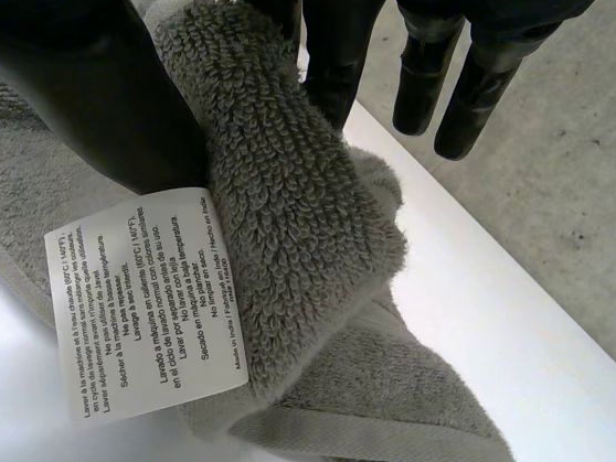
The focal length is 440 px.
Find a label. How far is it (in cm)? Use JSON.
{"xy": [146, 304], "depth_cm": 9.9}
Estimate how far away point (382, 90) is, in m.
0.714
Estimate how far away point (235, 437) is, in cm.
17.8
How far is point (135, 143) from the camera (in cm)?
8.4
